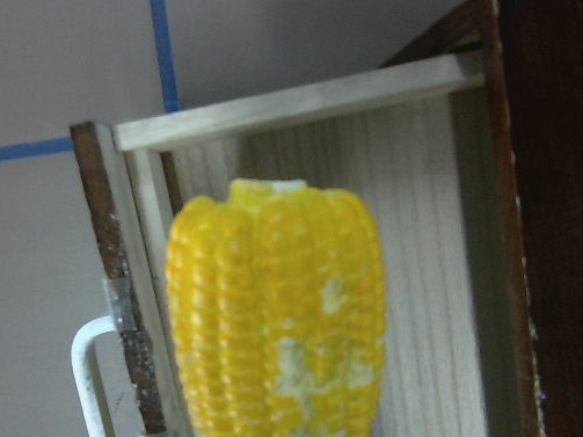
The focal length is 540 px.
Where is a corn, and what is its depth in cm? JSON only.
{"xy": [275, 279], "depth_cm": 10.6}
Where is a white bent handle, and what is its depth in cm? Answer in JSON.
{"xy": [87, 376], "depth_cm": 23.8}
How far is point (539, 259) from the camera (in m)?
0.172
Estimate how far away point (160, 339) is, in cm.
21.2
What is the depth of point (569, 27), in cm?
16.1
